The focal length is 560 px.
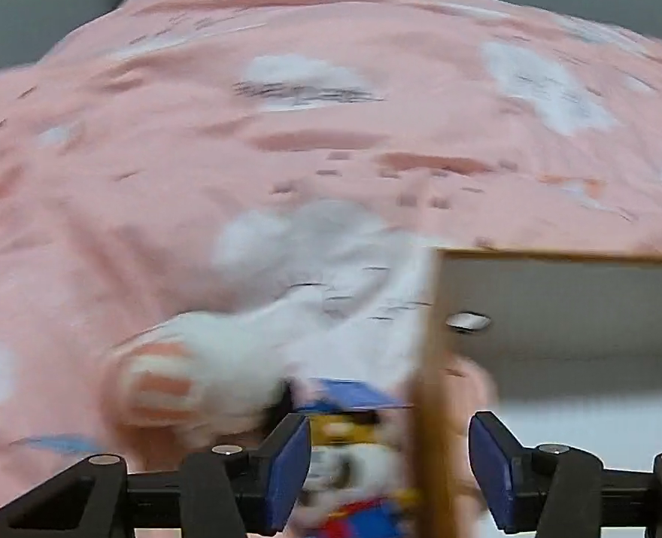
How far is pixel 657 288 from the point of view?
1.131 feet

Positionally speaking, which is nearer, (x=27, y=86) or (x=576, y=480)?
(x=576, y=480)

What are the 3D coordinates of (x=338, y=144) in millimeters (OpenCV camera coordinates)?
(7, -133, 588)

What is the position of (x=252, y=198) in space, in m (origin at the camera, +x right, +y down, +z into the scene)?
(-0.066, -0.058, 0.461)

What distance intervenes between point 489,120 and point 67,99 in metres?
0.514

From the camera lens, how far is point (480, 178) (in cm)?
54.9

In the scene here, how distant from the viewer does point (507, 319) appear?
0.374m

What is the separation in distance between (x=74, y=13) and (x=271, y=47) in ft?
5.302

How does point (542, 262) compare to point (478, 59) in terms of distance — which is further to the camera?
point (478, 59)

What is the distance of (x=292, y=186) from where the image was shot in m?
0.474

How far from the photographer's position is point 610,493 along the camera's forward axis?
0.084 metres

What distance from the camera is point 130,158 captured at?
503 millimetres

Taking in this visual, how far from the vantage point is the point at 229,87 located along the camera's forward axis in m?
0.672

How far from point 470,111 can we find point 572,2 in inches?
64.69

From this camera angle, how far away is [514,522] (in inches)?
3.76

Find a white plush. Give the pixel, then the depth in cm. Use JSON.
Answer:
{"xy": [211, 361], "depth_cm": 32.7}

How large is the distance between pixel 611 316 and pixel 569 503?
0.335 metres

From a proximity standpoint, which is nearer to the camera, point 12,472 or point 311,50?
point 12,472
